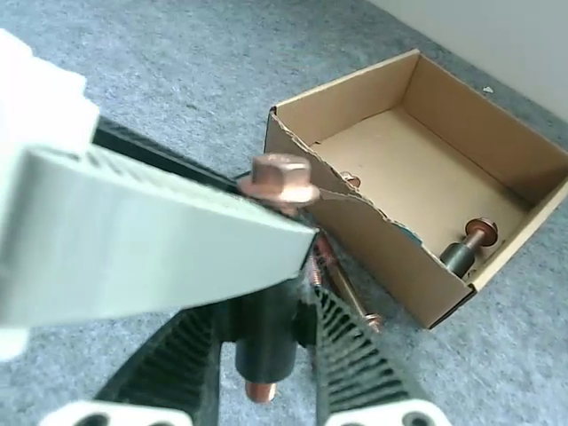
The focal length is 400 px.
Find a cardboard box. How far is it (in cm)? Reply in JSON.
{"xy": [440, 159], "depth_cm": 32.0}
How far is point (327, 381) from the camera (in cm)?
8.1
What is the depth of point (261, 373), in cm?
11.3
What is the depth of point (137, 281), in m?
0.06
